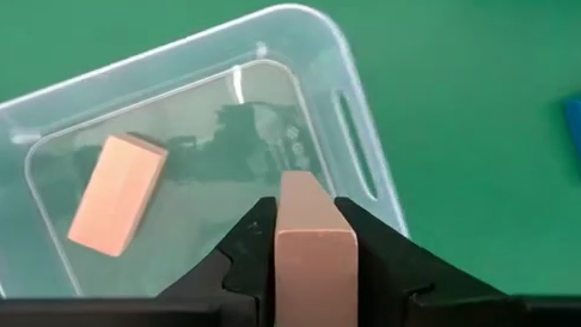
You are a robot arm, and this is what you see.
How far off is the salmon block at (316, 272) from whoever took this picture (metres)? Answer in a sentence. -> Looking through the camera, the salmon block at (316, 272) is about 0.071 meters away.
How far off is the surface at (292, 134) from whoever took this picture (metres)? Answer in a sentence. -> Looking through the camera, the surface at (292, 134) is about 0.245 meters away.
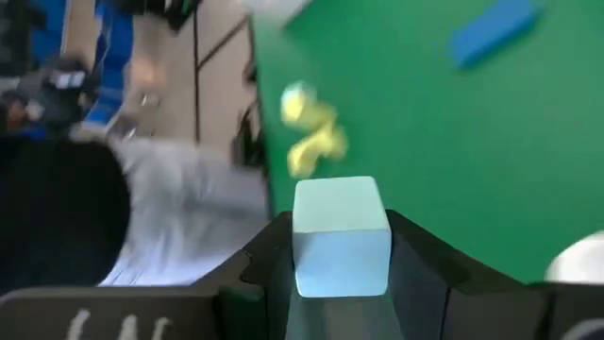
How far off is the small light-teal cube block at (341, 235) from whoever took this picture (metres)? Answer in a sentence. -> Looking through the camera, the small light-teal cube block at (341, 235) is about 0.090 meters away.
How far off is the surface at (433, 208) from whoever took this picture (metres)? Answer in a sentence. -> Looking through the camera, the surface at (433, 208) is about 0.273 meters away.
